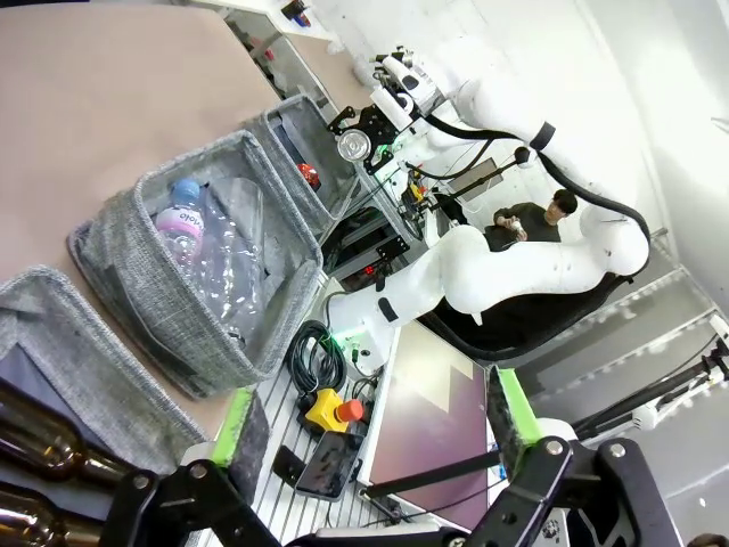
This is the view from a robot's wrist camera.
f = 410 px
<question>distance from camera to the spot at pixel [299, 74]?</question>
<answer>roughly 1.555 m</answer>
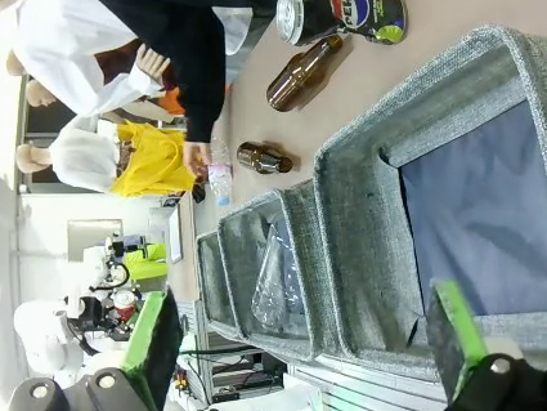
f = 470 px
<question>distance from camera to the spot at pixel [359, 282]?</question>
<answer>roughly 0.483 m</answer>
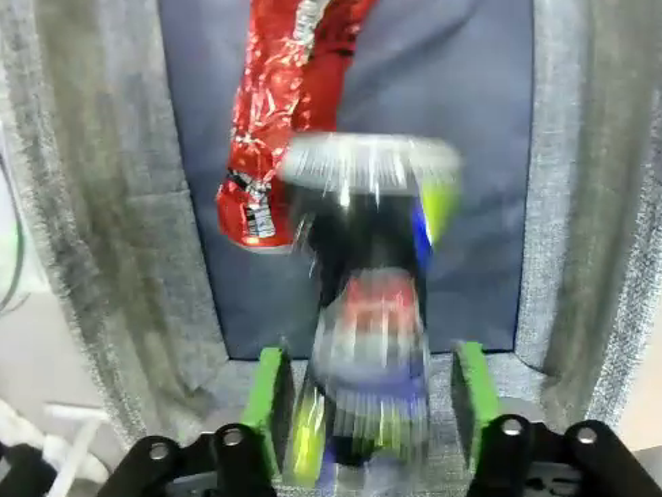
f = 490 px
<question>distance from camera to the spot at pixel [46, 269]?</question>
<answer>roughly 0.160 m</answer>
